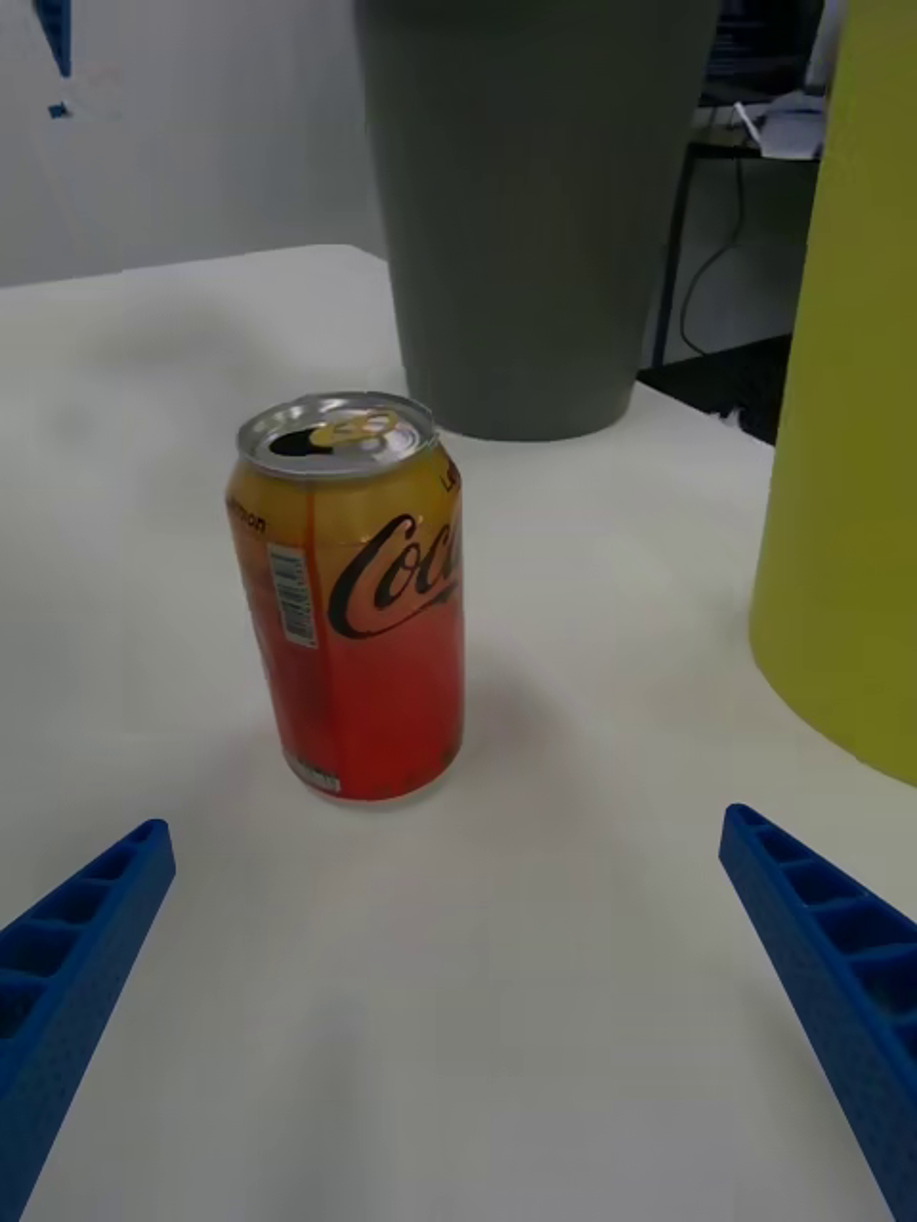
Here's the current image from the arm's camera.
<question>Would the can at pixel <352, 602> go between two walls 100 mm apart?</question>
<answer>yes</answer>
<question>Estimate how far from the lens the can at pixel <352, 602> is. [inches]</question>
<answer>Maybe 7.8 in.</answer>
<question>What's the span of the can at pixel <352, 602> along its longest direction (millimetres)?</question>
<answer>It comes to about 128 mm.</answer>
